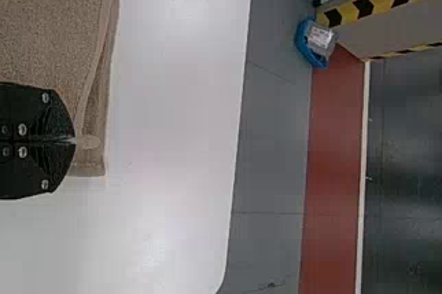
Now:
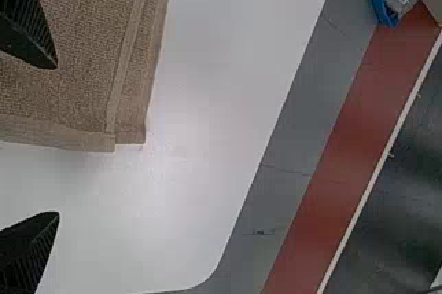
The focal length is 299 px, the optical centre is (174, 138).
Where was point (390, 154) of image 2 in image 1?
[367, 177]
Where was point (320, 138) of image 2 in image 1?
[298, 174]
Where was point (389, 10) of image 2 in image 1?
[316, 55]
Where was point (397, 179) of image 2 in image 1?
[383, 201]
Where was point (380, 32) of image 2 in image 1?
[317, 74]
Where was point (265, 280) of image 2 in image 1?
out of view
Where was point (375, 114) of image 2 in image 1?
[339, 143]
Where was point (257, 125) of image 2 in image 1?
[221, 132]
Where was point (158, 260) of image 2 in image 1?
[165, 267]
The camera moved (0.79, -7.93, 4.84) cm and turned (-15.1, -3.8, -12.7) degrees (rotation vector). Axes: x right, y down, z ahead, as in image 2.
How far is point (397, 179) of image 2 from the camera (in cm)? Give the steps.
Match in image 1: (383, 201)
Lens distortion: small
With the camera's turn undone = (383, 201) rotated by (15.1, 3.8, 12.7) degrees = (394, 170)
Disparity in y = 170 - 179 = -9 px, too small to triangulate
Depth by eye ≈ 269.5 cm
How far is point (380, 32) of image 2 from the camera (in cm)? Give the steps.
Match in image 1: (317, 74)
Lens distortion: small
With the camera's turn undone = (317, 74) rotated by (15.1, 3.8, 12.7) degrees = (377, 22)
Disparity in y = 22 - 32 = -10 px
Pixels from centre = 22 - 138 = -116 px
Depth = (focal length * move down - pixels from centre * move ahead) / disparity = (299 * (-7.93) - (-116) * 4.84) / (-10) = (-2371.07 - (-561.44)) / (-10) = -1809.63 / (-10) = 181.0 cm
